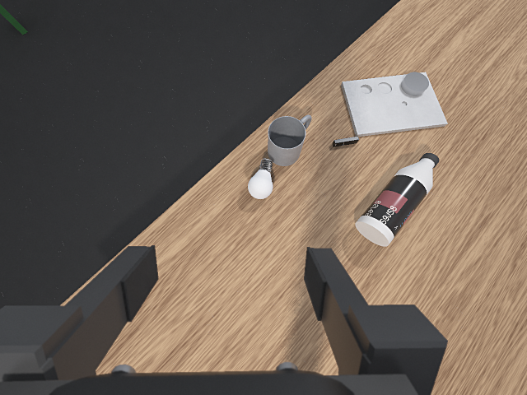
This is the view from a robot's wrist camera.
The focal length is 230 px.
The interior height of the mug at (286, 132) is 7 cm.
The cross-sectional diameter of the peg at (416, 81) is 5 cm.
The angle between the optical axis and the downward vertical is 17°.
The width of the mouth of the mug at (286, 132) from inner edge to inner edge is 7 cm.
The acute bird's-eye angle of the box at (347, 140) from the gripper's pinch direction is 10°.
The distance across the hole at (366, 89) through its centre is 3 cm.
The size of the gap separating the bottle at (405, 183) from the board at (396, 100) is 8 cm.
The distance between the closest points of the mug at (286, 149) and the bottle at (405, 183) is 17 cm.
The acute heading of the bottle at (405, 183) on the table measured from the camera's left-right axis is 47°.
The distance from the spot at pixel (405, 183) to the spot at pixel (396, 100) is 23 cm.
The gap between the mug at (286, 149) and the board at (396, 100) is 11 cm.
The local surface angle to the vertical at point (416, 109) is 90°.
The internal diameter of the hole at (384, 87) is 3 cm.
